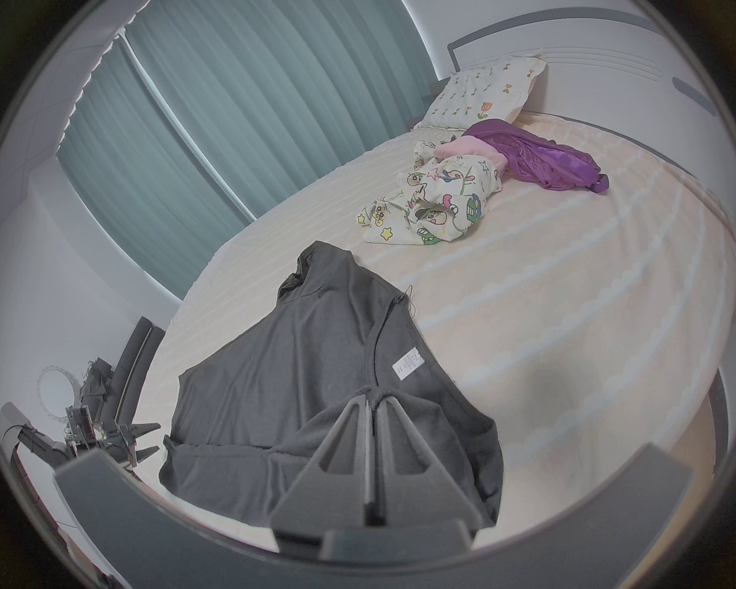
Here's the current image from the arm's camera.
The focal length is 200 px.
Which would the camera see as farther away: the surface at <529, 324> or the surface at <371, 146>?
The surface at <371, 146> is the more distant one.
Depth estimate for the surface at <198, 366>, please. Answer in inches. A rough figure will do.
It's roughly 15 inches from the lens.
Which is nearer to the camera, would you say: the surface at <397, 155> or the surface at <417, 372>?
The closer one is the surface at <417, 372>.
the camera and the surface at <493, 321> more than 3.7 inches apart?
Yes.
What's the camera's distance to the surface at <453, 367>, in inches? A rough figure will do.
That's 7 inches.
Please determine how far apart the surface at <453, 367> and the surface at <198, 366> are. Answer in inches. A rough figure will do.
Somewhere around 21 inches.
